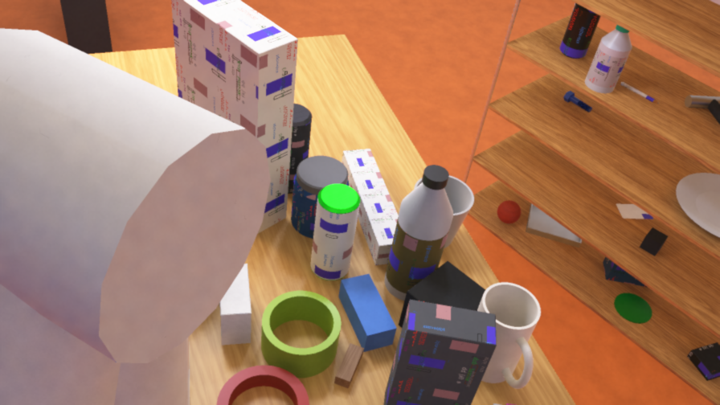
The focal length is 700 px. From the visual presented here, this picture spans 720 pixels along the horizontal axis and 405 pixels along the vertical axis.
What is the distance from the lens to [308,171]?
0.943 meters

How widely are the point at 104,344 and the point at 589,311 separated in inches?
67.23

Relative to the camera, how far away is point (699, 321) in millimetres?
1581

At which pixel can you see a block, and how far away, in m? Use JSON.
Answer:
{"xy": [349, 366], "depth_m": 0.827}

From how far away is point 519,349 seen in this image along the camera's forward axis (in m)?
0.810

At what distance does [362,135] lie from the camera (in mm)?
1178

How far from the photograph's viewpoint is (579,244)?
77.02 inches

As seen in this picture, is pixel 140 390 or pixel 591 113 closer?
pixel 140 390

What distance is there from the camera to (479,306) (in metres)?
0.814

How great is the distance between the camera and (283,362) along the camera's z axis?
0.807m

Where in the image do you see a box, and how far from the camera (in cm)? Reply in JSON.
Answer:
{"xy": [240, 79], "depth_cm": 83.2}

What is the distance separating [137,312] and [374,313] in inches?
23.80

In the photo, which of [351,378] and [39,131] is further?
[351,378]

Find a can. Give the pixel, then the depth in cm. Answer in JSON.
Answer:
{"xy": [334, 231], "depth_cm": 87.0}

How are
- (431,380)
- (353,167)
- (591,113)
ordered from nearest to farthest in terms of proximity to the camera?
(431,380), (353,167), (591,113)

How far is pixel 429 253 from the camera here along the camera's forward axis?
86.6cm

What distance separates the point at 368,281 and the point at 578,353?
997 mm

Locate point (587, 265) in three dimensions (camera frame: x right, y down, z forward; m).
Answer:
(0.626, 0.173, 1.918)

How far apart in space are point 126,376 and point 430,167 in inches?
21.12

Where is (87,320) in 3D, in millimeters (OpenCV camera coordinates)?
(-100, 43, 258)
